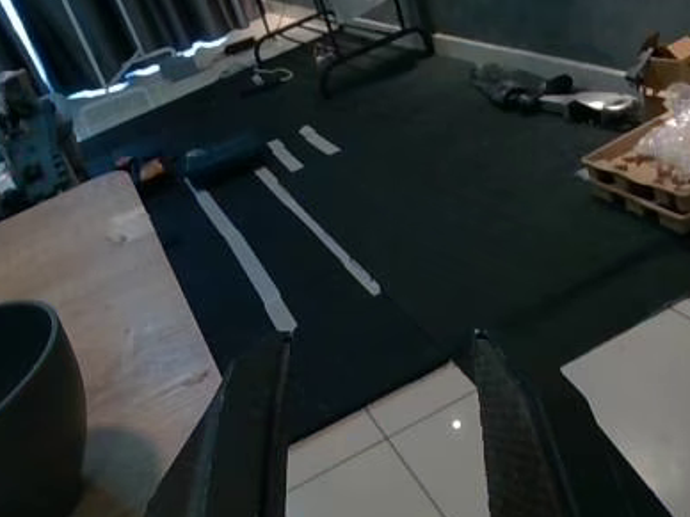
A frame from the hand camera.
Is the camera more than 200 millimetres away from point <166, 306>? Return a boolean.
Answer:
True
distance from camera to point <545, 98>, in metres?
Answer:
1.865 metres.
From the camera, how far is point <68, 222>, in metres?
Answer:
0.512 metres.
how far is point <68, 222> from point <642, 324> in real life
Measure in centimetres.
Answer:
97.0 centimetres.
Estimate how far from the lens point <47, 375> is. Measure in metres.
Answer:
0.229 metres.
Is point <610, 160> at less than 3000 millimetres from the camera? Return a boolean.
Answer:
True
